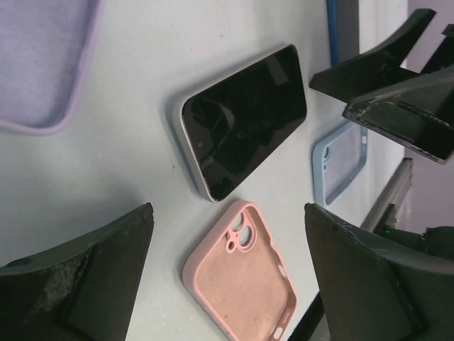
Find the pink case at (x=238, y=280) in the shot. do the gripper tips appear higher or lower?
In the shot, the gripper tips appear higher than the pink case at (x=238, y=280).
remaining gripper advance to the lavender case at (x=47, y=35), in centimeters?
Roughly 2.8 cm ahead of the tips.
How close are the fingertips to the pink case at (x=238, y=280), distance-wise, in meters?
I'd put it at 0.092 m.
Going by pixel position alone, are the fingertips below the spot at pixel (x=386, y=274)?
No.
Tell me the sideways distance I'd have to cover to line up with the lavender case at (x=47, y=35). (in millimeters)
Maybe 69 mm to the left.
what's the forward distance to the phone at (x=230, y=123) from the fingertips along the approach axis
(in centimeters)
Looks like 6.0 cm.
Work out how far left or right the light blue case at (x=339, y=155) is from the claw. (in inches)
5.6 in to the right.
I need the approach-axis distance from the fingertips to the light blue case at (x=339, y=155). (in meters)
Approximately 0.156 m.
